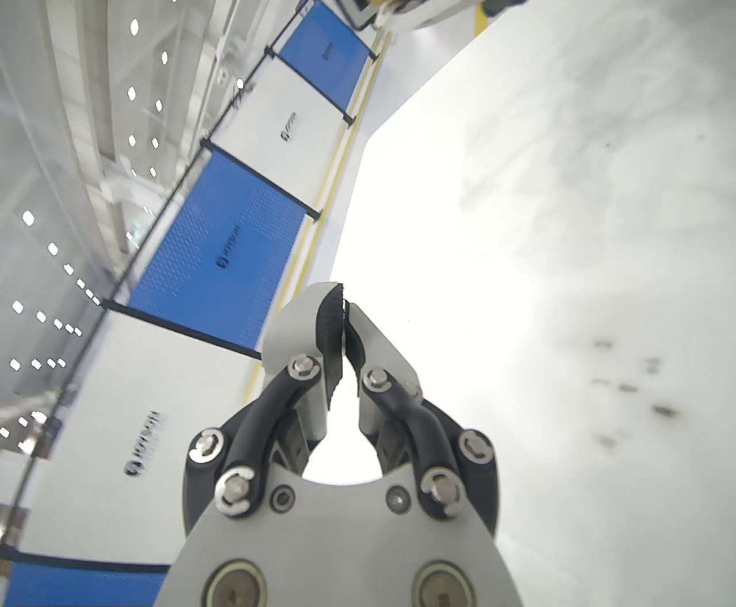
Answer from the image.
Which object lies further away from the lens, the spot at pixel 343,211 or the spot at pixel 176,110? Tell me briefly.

The spot at pixel 176,110 is farther.

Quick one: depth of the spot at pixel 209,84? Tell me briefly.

It's roughly 3.72 m from the lens.

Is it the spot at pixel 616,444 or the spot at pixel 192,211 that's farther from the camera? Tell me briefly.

the spot at pixel 192,211

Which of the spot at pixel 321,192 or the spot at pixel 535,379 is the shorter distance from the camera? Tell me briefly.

The spot at pixel 535,379 is nearer the lens.

